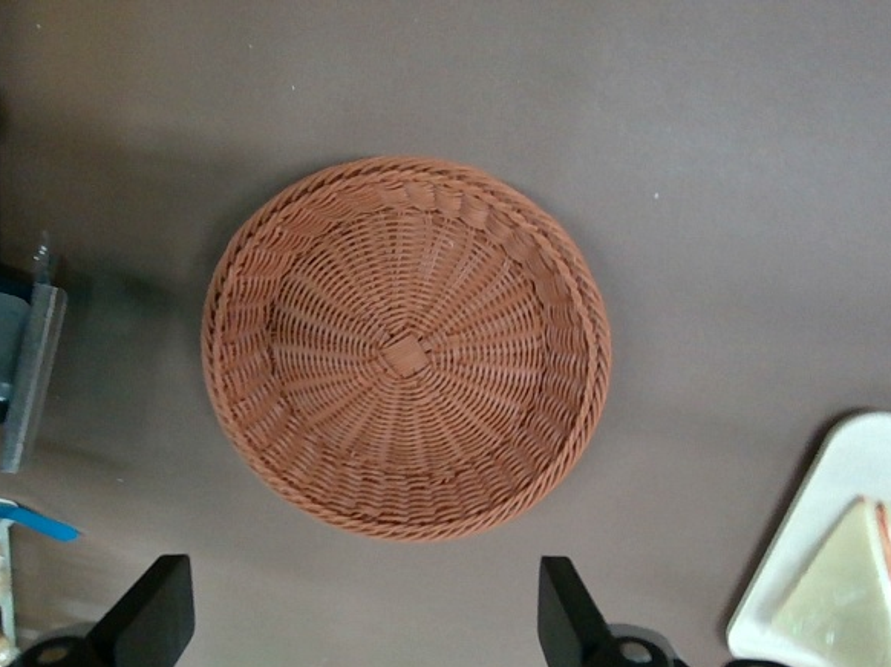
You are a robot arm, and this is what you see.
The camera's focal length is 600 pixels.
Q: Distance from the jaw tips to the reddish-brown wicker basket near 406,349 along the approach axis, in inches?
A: roughly 12.1 inches
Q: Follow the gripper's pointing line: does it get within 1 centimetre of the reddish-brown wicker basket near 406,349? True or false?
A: false
